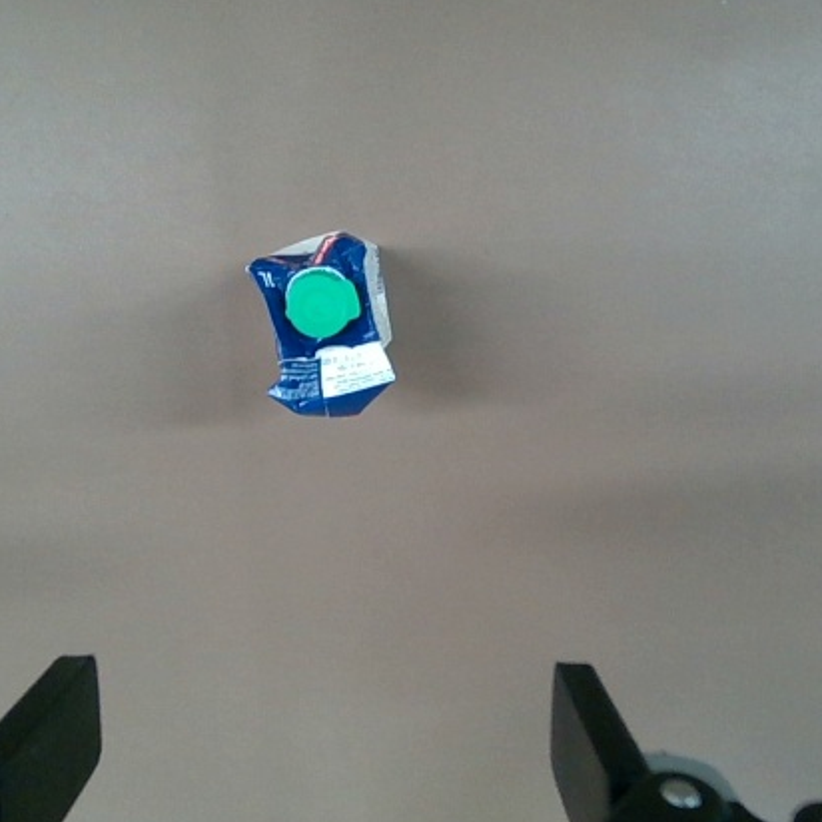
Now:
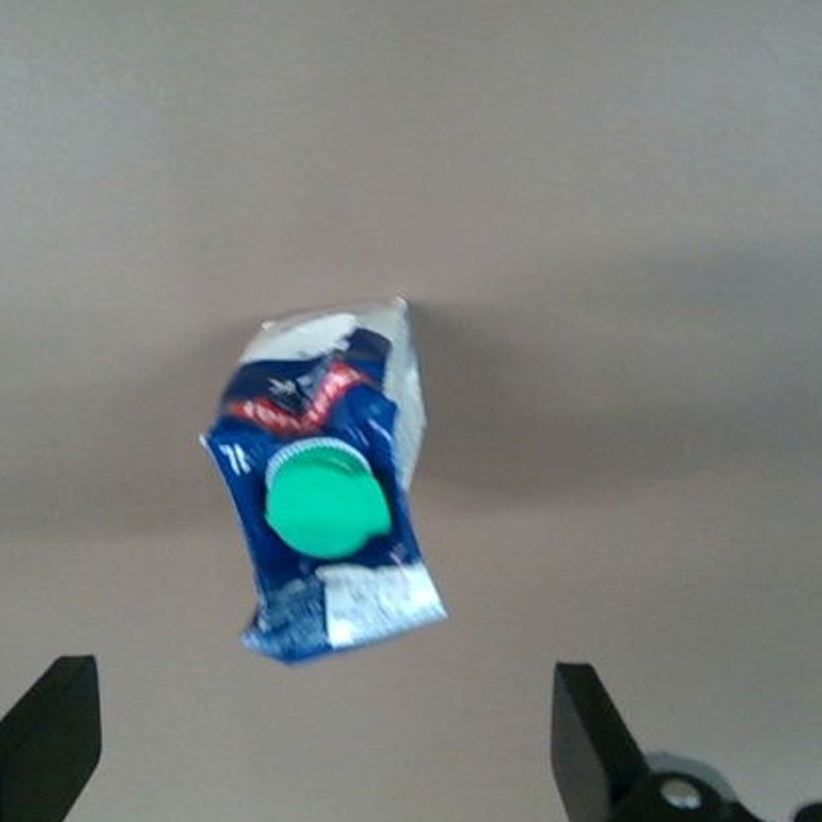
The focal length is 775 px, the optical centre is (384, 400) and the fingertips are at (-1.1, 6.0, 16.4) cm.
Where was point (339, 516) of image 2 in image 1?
[330, 309]
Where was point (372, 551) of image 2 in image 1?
[350, 333]
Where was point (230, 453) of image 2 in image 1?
[264, 276]
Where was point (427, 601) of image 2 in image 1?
[385, 367]
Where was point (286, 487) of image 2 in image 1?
[298, 291]
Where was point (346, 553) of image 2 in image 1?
[334, 334]
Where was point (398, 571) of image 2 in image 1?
[366, 347]
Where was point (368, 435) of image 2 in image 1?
[348, 266]
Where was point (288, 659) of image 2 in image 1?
[296, 408]
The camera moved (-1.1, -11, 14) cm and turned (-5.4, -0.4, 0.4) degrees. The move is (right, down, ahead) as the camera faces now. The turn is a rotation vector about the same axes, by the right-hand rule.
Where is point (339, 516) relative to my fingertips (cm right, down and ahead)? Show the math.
Same point in image 1: (330, 309)
Lens distortion: small
Without the rotation = (330, 309) rotated by (5.4, 0.4, -0.4) degrees = (334, 234)
Disparity in y = 234 - 516 = -282 px
Pixels from centre = 234 - 400 = -166 px
Depth = (focal length × move down - pixels from centre × move ahead) / disparity = (775 × (-11) - (-166) × 14) / (-282) = (-8525 - (-2324)) / (-282) = -6201 / (-282) = 22.0 cm
Right of the camera = (x - centre x) × depth / focal length = (339 - 384) × 22.0 / 775 = -1.3 cm
Down from the camera = (y - centre y) × depth / focal length = (516 - 400) × 22.0 / 775 = 3.3 cm
Offset = (right, down, depth) - fingertips = (-1.3, 3.3, 22.0) - (-1.1, 6.0, 16.4) = (-0.2, -2.7, 5.6) cm
Between the fingers? no
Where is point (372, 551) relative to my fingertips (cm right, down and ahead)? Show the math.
Same point in image 1: (350, 333)
Lens distortion: small
Without the rotation = (350, 333) rotated by (5.4, 0.4, -0.4) degrees = (354, 259)
Disparity in y = 259 - 551 = -292 px
Pixels from centre = 259 - 400 = -141 px
Depth = (focal length × move down - pixels from centre × move ahead) / disparity = (775 × (-11) - (-141) × 14) / (-292) = (-8525 - (-1974)) / (-292) = -6551 / (-292) = 22.4 cm
Right of the camera = (x - centre x) × depth / focal length = (372 - 384) × 22.4 / 775 = -0.3 cm
Down from the camera = (y - centre y) × depth / focal length = (551 - 400) × 22.4 / 775 = 4.4 cm
Offset = (right, down, depth) - fingertips = (-0.3, 4.4, 22.4) - (-1.1, 6.0, 16.4) = (0.8, -1.6, 6.0) cm
Between the fingers? no
